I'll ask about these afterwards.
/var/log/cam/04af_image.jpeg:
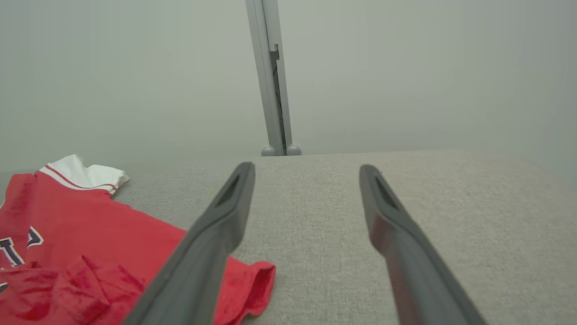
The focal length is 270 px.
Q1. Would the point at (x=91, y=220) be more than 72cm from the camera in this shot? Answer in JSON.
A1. {"answer": false}

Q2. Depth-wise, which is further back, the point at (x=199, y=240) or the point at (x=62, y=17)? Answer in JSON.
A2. {"answer": "point at (x=62, y=17)"}

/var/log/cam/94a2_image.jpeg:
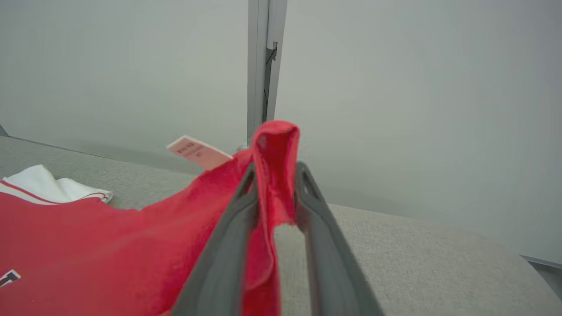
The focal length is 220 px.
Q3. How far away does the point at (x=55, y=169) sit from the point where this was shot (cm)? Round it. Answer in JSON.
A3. {"answer_cm": 31}

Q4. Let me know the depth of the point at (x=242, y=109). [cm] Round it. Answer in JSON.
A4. {"answer_cm": 50}

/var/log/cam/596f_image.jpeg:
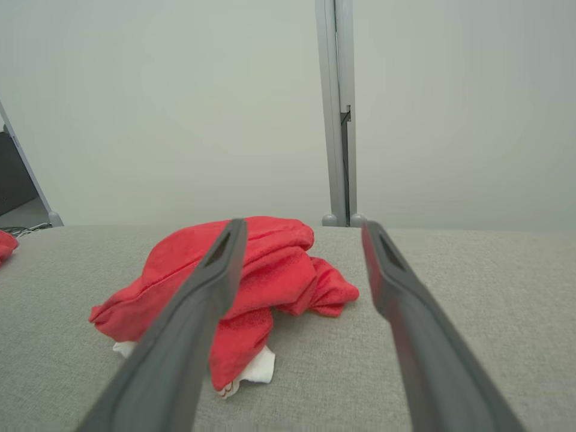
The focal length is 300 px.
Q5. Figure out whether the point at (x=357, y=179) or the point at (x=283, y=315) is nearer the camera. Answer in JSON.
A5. {"answer": "point at (x=283, y=315)"}

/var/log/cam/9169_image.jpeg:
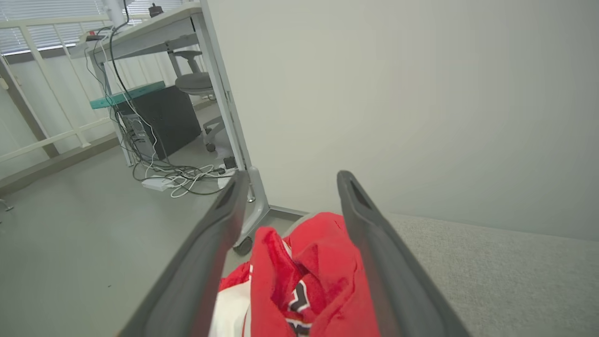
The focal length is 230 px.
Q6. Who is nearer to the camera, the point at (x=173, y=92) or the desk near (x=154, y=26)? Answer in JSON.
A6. {"answer": "desk near (x=154, y=26)"}

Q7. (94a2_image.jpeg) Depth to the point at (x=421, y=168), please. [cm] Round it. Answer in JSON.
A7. {"answer_cm": 52}

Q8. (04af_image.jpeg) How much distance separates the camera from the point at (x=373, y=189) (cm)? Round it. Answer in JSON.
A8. {"answer_cm": 9}

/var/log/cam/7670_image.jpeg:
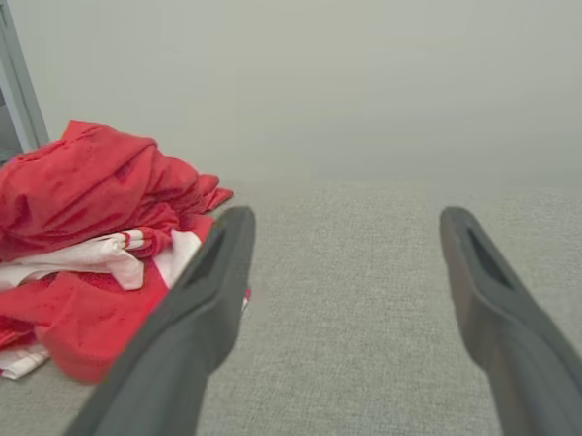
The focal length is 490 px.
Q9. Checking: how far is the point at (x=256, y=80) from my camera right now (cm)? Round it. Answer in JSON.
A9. {"answer_cm": 75}

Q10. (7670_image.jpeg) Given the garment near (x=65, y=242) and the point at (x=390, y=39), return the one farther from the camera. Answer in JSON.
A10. {"answer": "point at (x=390, y=39)"}

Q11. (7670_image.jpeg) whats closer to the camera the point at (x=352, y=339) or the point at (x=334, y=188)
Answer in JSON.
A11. {"answer": "point at (x=352, y=339)"}

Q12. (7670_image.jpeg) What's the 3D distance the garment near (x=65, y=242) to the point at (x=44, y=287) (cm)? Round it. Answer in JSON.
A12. {"answer_cm": 3}

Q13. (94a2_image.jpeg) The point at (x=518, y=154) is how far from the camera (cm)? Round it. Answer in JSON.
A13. {"answer_cm": 45}

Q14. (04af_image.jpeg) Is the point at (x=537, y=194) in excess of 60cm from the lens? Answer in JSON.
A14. {"answer": false}

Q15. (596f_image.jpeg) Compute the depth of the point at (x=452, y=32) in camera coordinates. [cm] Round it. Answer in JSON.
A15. {"answer_cm": 50}

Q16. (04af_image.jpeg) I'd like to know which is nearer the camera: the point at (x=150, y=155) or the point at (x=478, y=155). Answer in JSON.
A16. {"answer": "point at (x=478, y=155)"}

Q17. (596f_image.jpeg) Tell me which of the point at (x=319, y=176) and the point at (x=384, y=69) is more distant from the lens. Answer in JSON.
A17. {"answer": "point at (x=319, y=176)"}

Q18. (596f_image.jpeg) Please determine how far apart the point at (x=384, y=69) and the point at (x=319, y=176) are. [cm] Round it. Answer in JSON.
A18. {"answer_cm": 26}

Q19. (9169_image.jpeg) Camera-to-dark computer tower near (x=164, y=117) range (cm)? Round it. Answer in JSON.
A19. {"answer_cm": 152}

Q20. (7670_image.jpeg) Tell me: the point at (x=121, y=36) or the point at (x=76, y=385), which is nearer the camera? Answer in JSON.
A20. {"answer": "point at (x=76, y=385)"}

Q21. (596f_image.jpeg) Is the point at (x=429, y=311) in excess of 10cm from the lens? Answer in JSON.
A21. {"answer": false}

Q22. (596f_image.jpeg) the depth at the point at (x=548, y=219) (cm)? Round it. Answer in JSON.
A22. {"answer_cm": 58}

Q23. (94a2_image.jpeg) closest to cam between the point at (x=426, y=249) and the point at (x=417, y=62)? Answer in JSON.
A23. {"answer": "point at (x=426, y=249)"}

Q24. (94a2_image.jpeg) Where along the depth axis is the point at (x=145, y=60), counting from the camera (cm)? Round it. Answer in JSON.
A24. {"answer_cm": 46}

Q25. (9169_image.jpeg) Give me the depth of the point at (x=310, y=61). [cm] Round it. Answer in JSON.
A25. {"answer_cm": 54}

